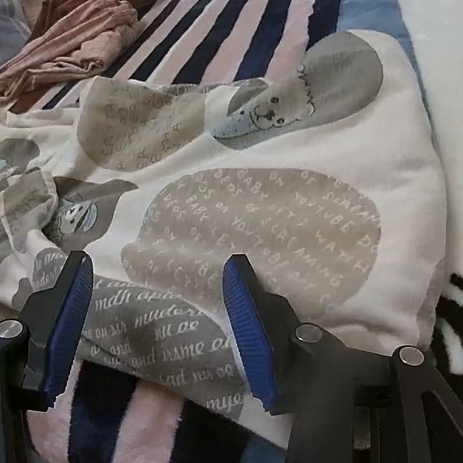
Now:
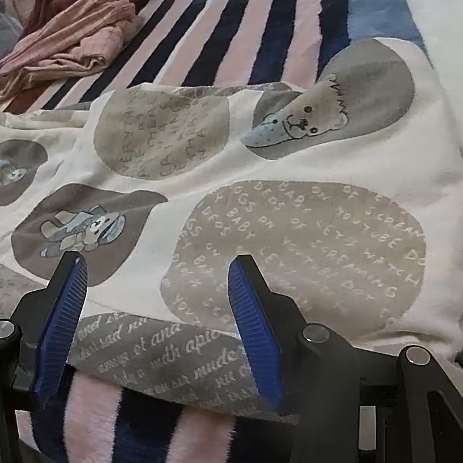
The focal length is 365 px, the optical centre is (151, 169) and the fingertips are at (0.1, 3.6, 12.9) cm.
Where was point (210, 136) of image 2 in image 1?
[185, 130]
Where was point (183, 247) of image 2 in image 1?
[146, 232]
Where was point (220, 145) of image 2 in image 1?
[193, 138]
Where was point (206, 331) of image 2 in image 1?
[156, 309]
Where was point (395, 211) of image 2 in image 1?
[353, 196]
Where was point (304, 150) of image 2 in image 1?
[269, 139]
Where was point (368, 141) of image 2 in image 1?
[332, 129]
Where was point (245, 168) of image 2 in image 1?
[211, 158]
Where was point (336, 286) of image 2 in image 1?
[282, 276]
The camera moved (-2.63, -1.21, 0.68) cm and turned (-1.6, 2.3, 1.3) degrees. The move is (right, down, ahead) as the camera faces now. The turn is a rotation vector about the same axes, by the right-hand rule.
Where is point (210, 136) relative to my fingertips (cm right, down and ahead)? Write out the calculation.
In image 1: (185, 130)
Lens distortion: small
Corrected for the turn = (185, 130) rotated by (1.6, -2.3, -1.3) degrees = (169, 119)
Shift in x = 169 - 210 = -41 px
Pixels from centre = 169 - 151 = 18 px
Depth = (focal length · move right - pixels from centre · move ahead) / shift = (365 · (-2.63) - 18 · 0.68) / (-41) = (-959.95 - 12.24) / (-41) = -972.19 / (-41) = 23.7 cm
Right of the camera = (x - centre x) · depth / focal length = (210 - 151) · 23.7 / 365 = 3.8 cm
Down from the camera = (y - centre y) · depth / focal length = (136 - 169) · 23.7 / 365 = -2.1 cm
Offset = (right, down, depth) - fingertips = (3.8, -2.1, 23.7) - (0.1, 3.6, 12.9) = (3.7, -5.7, 10.8) cm
If I closed now, would that point be between the fingertips? no
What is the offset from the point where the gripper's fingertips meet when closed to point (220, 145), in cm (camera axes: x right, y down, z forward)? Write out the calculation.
In image 1: (193, 138)
Lens distortion: small
Corrected for the turn = (193, 138) rotated by (1.6, -2.3, -1.3) degrees = (177, 127)
Shift in x = 177 - 220 = -43 px
Pixels from centre = 177 - 151 = 26 px
Depth = (focal length · move right - pixels from centre · move ahead) / shift = (365 · (-2.63) - 26 · 0.68) / (-43) = (-959.95 - 17.68) / (-43) = -977.63 / (-43) = 22.7 cm
Right of the camera = (x - centre x) · depth / focal length = (220 - 151) · 22.7 / 365 = 4.3 cm
Down from the camera = (y - centre y) · depth / focal length = (145 - 169) · 22.7 / 365 = -1.5 cm
Offset = (right, down, depth) - fingertips = (4.3, -1.5, 22.7) - (0.1, 3.6, 12.9) = (4.2, -5.1, 9.8) cm
If I closed now, would that point be between the fingertips? no
